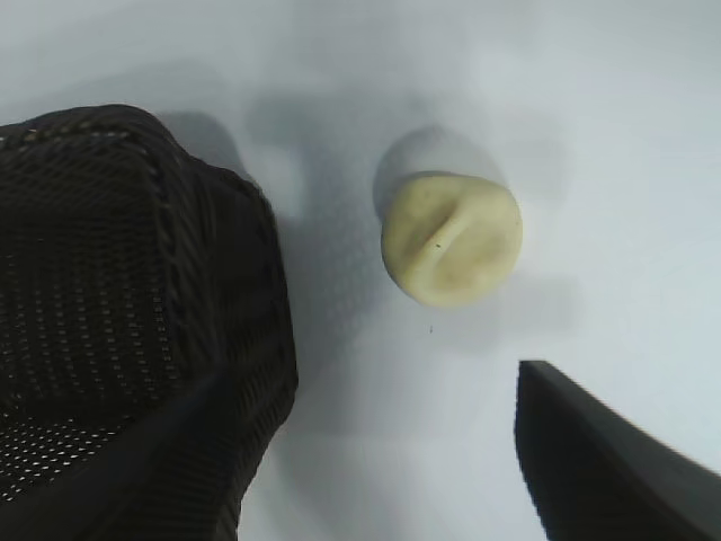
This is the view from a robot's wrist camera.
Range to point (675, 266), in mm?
237 mm

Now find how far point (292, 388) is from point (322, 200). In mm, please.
98 mm

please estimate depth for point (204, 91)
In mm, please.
325 mm

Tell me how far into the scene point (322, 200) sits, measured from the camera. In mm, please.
297 mm

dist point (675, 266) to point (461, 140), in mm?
105 mm

